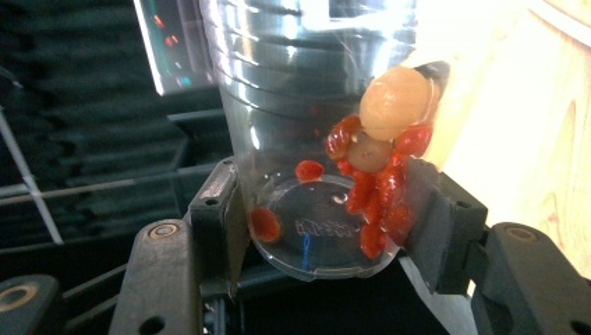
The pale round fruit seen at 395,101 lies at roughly 6.2 cm from the camera.
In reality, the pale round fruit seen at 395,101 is 1.5 cm wide.
